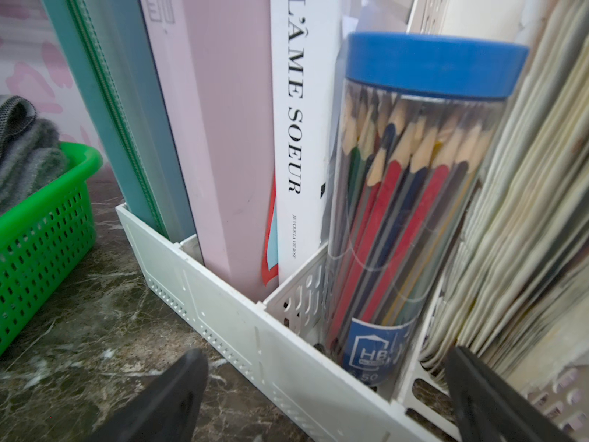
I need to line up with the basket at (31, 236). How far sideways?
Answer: 9 inches to the left.
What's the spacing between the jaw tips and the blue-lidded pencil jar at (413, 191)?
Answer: About 3 inches.
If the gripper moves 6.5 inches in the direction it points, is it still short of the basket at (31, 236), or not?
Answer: Nope.
